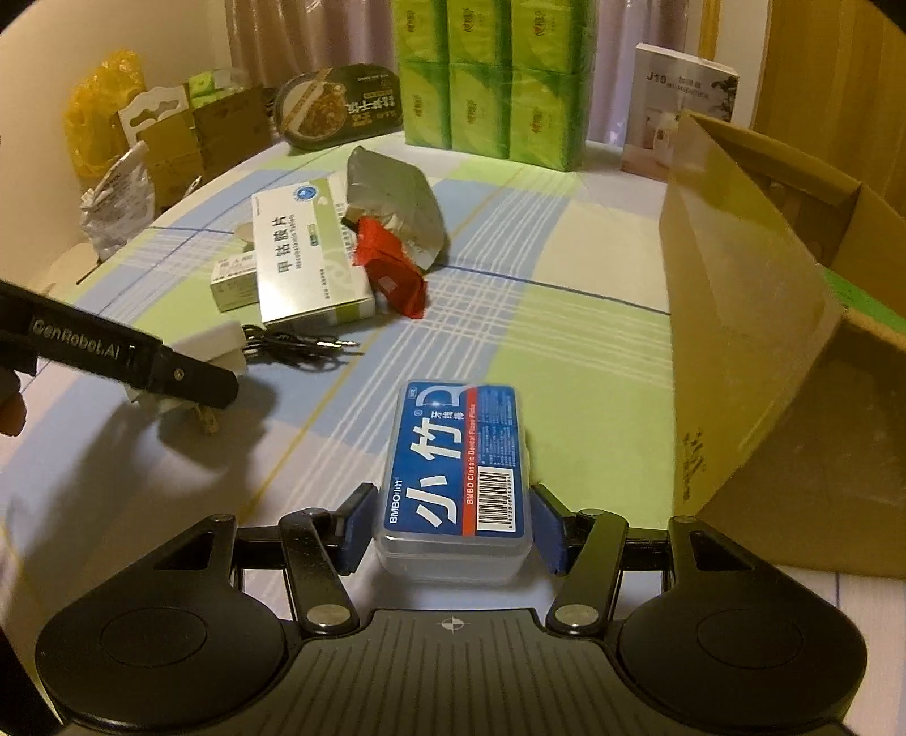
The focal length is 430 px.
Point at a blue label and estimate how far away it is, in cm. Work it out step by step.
Location: (457, 466)
Edge pixels: (393, 455), (520, 463)
Size in pixels = √((520 - 393)² + (463 - 455)²) = 127 px
Actual size ≈ 4.0 cm
Distance = focal length · actual size / size in pixels = 430 · 4.0 / 127 = 13.5 cm
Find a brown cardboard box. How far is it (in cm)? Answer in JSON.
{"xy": [791, 364], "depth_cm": 9.3}
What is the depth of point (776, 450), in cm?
10.4
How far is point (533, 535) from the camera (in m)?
0.116
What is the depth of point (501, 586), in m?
0.156
